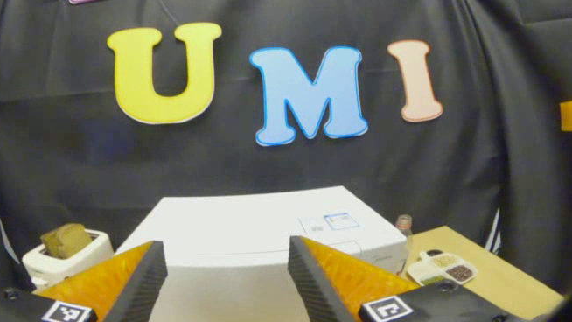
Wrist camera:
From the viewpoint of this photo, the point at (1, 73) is 52 cm away.
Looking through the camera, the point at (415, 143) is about 92 cm away.
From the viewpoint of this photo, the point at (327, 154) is 87 cm away.
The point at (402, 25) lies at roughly 89 cm from the camera.
